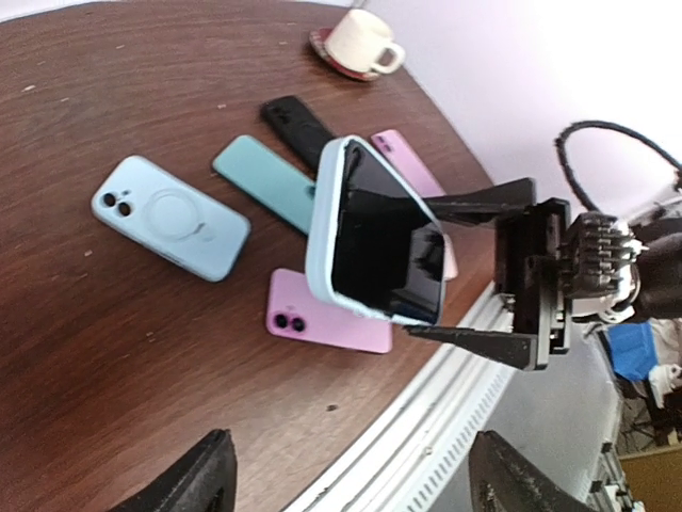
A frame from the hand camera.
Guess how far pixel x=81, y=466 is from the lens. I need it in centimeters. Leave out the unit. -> 19
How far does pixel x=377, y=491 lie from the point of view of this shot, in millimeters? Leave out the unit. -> 322
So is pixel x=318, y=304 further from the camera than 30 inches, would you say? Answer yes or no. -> No.
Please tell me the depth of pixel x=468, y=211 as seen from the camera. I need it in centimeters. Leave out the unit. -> 22
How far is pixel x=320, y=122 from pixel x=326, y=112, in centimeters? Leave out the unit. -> 5
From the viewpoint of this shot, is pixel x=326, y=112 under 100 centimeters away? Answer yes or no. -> Yes.
